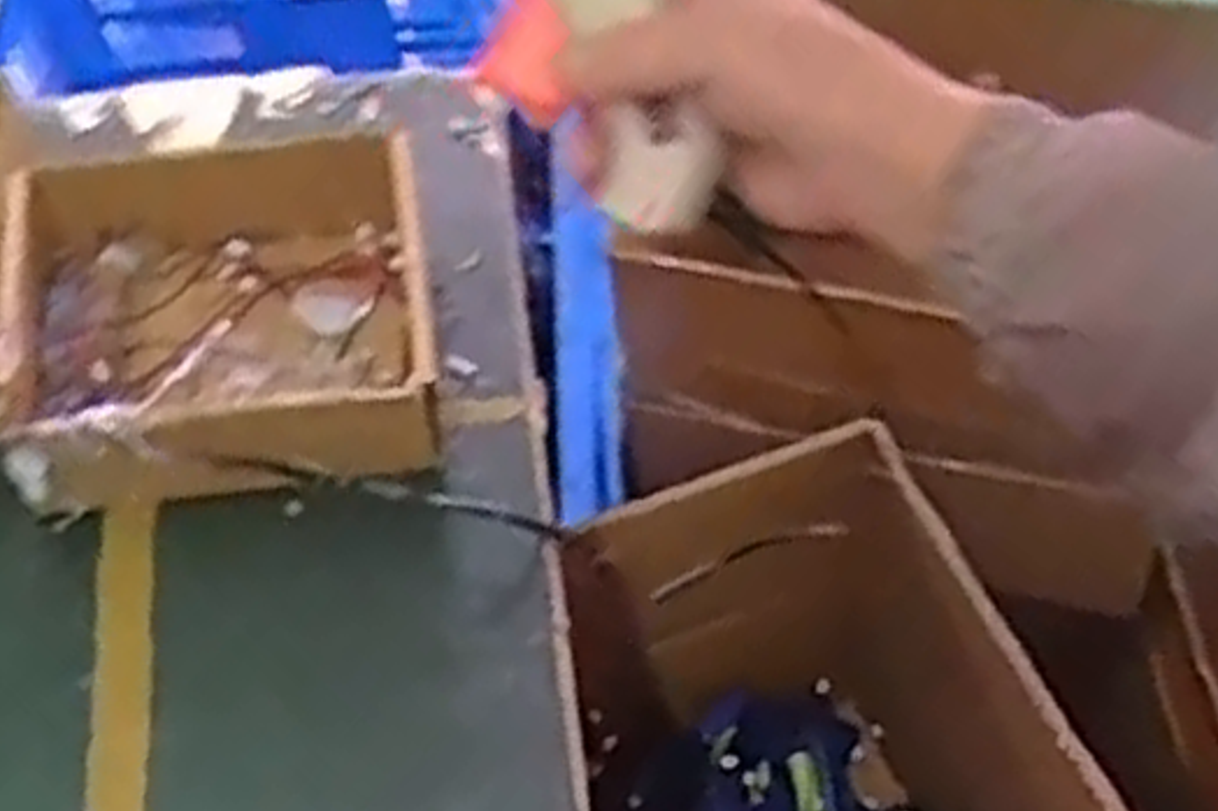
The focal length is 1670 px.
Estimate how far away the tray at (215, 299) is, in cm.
66.9
